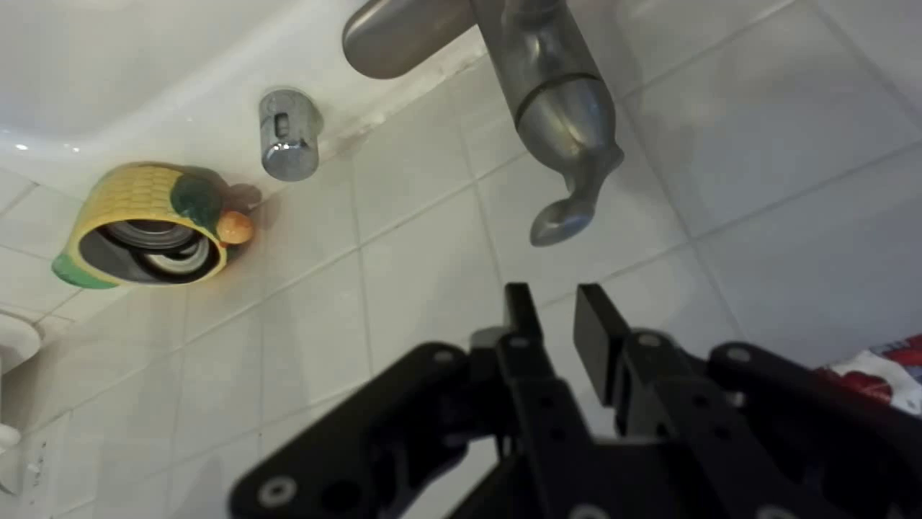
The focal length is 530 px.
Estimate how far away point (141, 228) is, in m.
0.469
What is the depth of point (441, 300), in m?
0.367
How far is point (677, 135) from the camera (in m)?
0.310
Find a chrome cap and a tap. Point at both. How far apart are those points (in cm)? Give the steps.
Chrome cap: at (289, 137), depth: about 40.0 cm
Tap: at (543, 78), depth: about 26.8 cm
Difference in the image plane: about 17.2 cm
Depth difference = 40.0 - 26.8 = 13.2 cm
Distance = sqrt(difference in the image plane^2 + depth difference^2) = sqrt(17.2^2 + 13.2^2) = 21.7 cm
